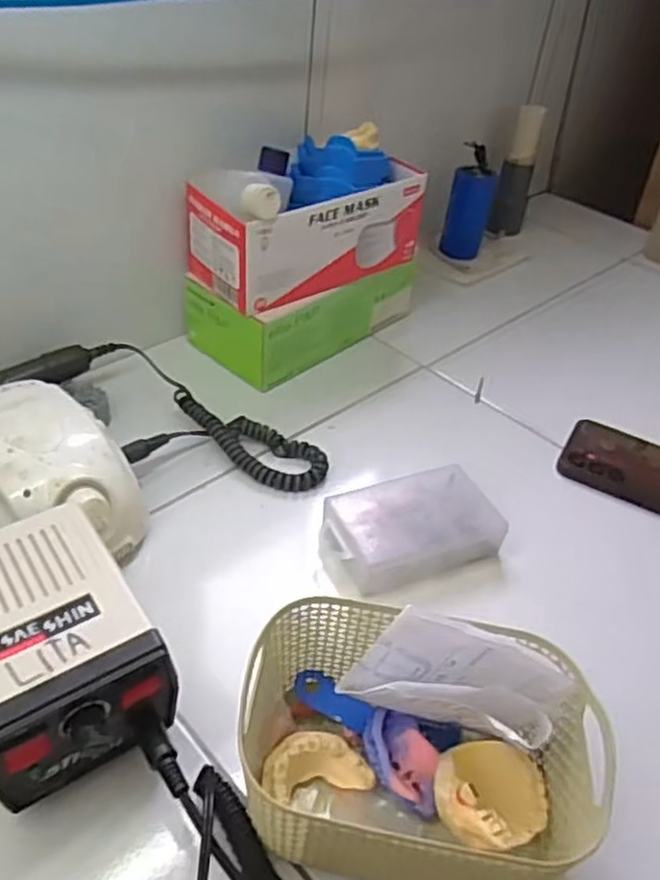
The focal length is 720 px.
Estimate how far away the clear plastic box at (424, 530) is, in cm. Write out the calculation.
Edges: (319, 555), (495, 507)
Physical size ~ 13.3 cm
Apparent size = sqrt((495 - 319)**2 + (555 - 507)**2) = 182 px
Distance = focal length * physical size / apparent size = 720 * 13.3 / 182 = 52.6 cm
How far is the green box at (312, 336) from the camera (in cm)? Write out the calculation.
Edges: (185, 321), (410, 306)
Physical size ~ 22.6 cm
Apparent size = sqrt((410 - 185)**2 + (321 - 306)**2) = 225 px
Distance = focal length * physical size / apparent size = 720 * 22.6 / 225 = 72.3 cm
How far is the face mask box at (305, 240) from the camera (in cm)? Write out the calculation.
Edges: (187, 247), (419, 231)
Physical size ~ 21.5 cm
Apparent size = sqrt((419 - 187)**2 + (247 - 231)**2) = 233 px
Distance = focal length * physical size / apparent size = 720 * 21.5 / 233 = 66.4 cm
